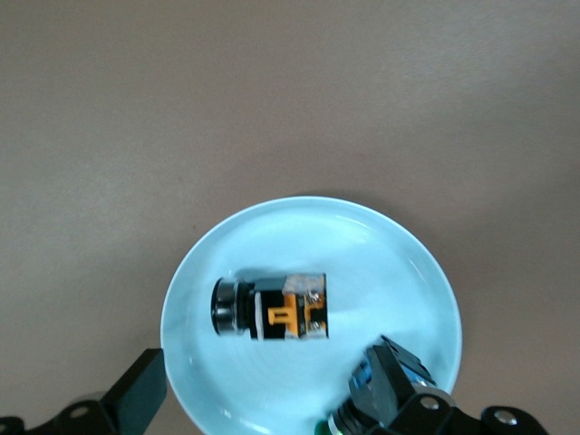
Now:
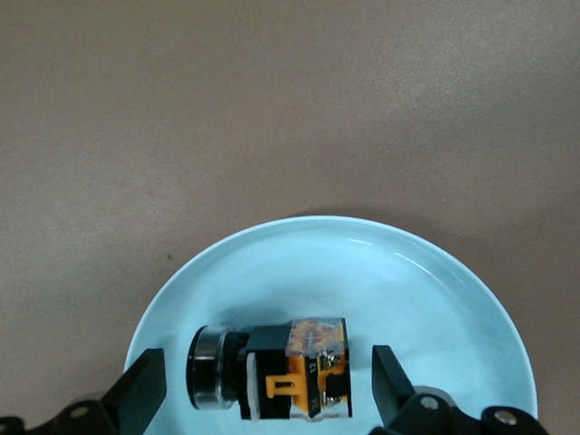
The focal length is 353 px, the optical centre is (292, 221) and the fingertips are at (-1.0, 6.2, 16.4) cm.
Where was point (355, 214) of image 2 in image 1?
[334, 195]
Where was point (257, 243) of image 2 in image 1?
[261, 217]
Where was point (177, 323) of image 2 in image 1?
[200, 279]
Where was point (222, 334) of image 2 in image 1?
[235, 283]
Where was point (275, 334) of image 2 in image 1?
[275, 281]
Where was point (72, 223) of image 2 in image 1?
[120, 201]
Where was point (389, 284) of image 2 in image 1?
[360, 249]
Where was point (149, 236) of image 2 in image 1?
[179, 211]
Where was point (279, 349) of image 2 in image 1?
[277, 290]
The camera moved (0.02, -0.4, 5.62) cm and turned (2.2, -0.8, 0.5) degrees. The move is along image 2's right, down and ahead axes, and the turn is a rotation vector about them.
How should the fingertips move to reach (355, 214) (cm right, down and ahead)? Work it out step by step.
Same point in image 1: (334, 195)
Lens distortion: small
Corrected for the turn = (334, 195) rotated by (-2.2, 0.8, -0.5) degrees = (339, 208)
Parallax in x = 339 - 355 = -16 px
Pixels from centre = 339 - 292 = 47 px
Depth = (focal length * move right - pixels from centre * move ahead) / parallax = (353 * 0.02 - 47 * 5.62) / (-16) = (7.06 - 264.14) / (-16) = -257.08 / (-16) = 16.1 cm
Right of the camera = (x - centre x) * depth / focal length = (355 - 292) * 16.1 / 353 = 2.9 cm
Down from the camera = (y - centre y) * depth / focal length = (214 - 221) * 16.1 / 353 = -0.3 cm
From the fingertips = (right, down, depth) - fingertips = (2.9, -0.3, 16.1) - (-1.0, 6.2, 16.4) = (3.9, -6.5, -0.3) cm
Between the fingers? no
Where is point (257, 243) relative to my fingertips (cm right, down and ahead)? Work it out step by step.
Same point in image 1: (261, 217)
Lens distortion: small
Corrected for the turn = (261, 217) rotated by (-2.2, 0.8, -0.5) degrees = (266, 231)
Parallax in y = 231 - 243 = -12 px
Pixels from centre = 231 - 221 = 10 px
Depth = (focal length * move down - pixels from centre * move ahead) / parallax = (353 * (-0.4) - 10 * 5.62) / (-12) = (-141.2 - 56.2) / (-12) = -197.4 / (-12) = 16.4 cm
Right of the camera = (x - centre x) * depth / focal length = (257 - 292) * 16.4 / 353 = -1.6 cm
Down from the camera = (y - centre y) * depth / focal length = (243 - 221) * 16.4 / 353 = 1.0 cm
From the fingertips = (right, down, depth) - fingertips = (-1.6, 1.0, 16.4) - (-1.0, 6.2, 16.4) = (-0.6, -5.2, 0.0) cm
Between the fingers? no
